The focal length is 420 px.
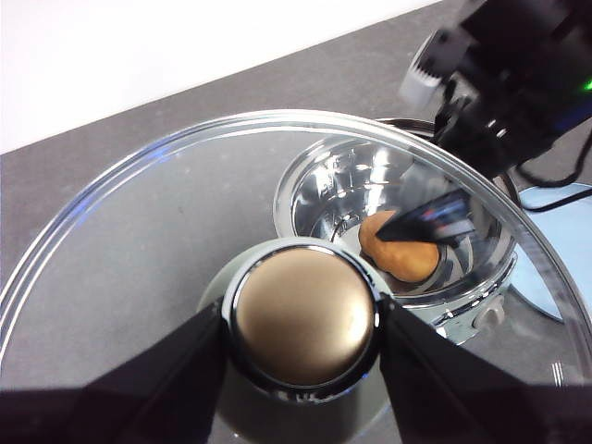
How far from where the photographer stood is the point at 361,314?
0.109 metres

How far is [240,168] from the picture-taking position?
65.7 cm

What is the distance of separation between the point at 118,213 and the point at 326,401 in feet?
1.959

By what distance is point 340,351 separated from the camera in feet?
0.342

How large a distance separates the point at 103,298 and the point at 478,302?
0.458 metres

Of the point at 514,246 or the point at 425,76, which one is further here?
the point at 514,246

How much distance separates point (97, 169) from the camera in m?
0.715

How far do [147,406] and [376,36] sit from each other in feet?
2.968

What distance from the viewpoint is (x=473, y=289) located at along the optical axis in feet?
1.189

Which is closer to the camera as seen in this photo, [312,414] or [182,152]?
[312,414]

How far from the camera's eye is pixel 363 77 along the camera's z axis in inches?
30.57

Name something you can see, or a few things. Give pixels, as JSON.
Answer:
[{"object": "glass lid", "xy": [138, 241]}]

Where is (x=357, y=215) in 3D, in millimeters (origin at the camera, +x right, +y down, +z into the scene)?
(65, -8, 498)

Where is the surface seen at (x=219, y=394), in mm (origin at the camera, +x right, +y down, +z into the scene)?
(-23, 47, 115)

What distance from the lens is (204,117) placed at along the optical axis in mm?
768

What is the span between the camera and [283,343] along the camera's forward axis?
10.5 cm

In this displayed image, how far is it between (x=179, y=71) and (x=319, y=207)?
0.488 metres
